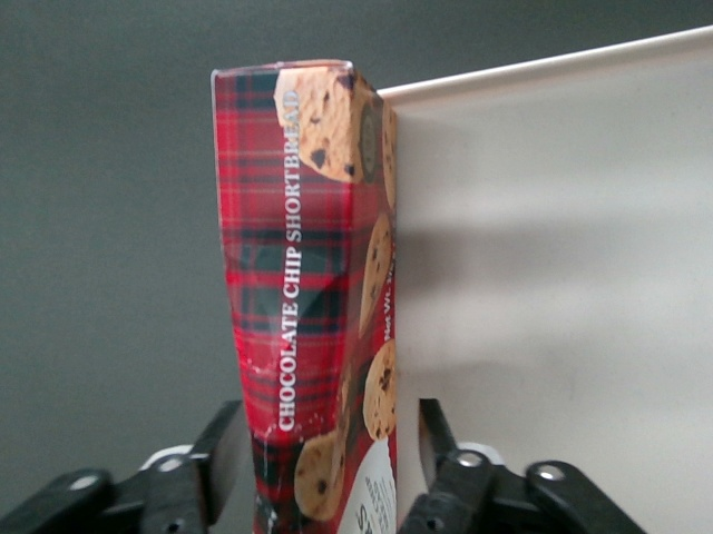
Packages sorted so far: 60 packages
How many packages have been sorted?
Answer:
60 packages
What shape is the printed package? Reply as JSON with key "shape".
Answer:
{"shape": "rectangular box"}
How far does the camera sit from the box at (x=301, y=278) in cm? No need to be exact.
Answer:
10
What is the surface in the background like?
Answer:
Plain dark grey
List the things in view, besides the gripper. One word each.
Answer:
box, tray
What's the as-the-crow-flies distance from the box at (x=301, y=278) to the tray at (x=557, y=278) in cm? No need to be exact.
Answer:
10
